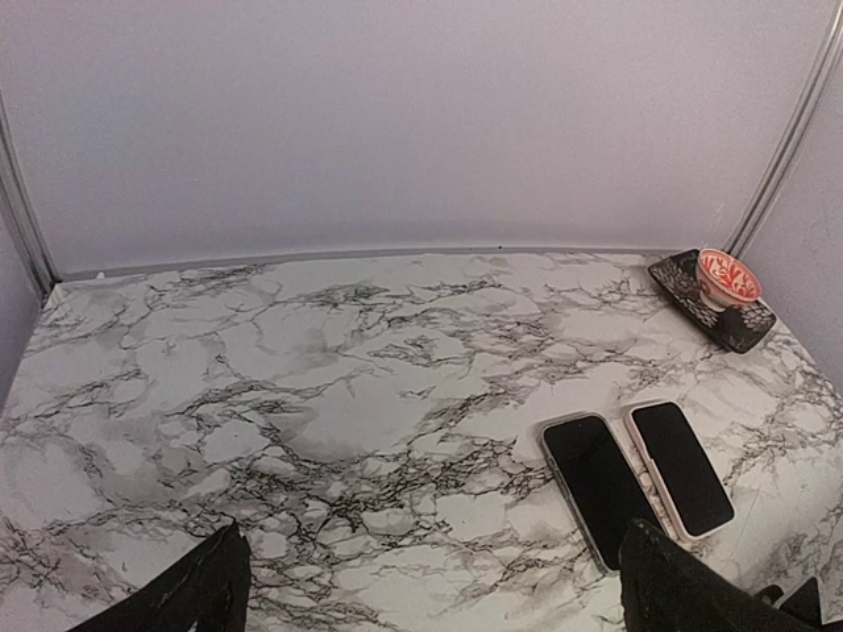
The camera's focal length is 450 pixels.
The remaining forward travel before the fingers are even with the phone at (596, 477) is 21 centimeters.
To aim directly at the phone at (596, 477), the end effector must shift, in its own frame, down.
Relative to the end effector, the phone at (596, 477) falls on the right.
